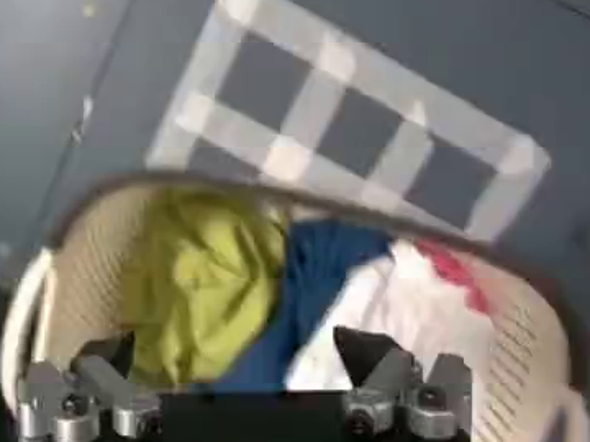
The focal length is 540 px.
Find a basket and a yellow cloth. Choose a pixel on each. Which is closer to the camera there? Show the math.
Basket: pixel (68, 297), depth ~ 44.4 cm
Yellow cloth: pixel (205, 264), depth ~ 49.3 cm
Comparison: 44.4 < 49.3
Closer to the camera: basket
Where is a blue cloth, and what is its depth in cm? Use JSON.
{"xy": [333, 244], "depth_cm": 54.9}
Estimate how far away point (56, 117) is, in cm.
59.6
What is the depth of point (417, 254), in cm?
51.7
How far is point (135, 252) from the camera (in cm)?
54.3
